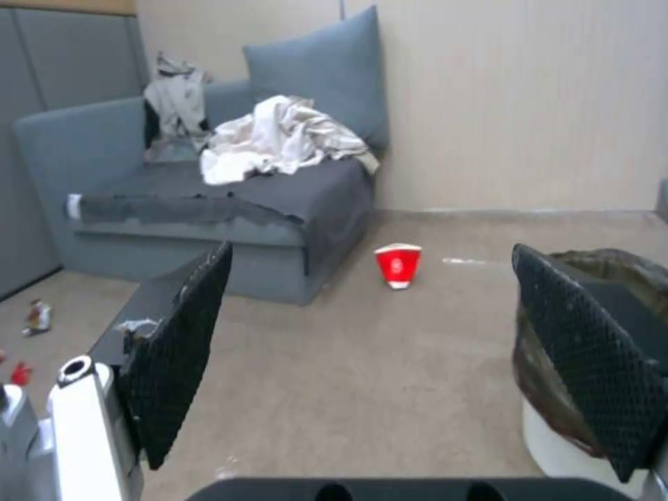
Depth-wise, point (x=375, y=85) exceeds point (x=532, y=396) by 0.92 metres.
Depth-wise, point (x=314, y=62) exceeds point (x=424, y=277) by 0.27 metres.
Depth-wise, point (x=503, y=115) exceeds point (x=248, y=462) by 0.80 metres.
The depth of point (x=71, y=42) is 1.60 metres.
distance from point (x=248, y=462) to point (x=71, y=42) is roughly 1.78 metres
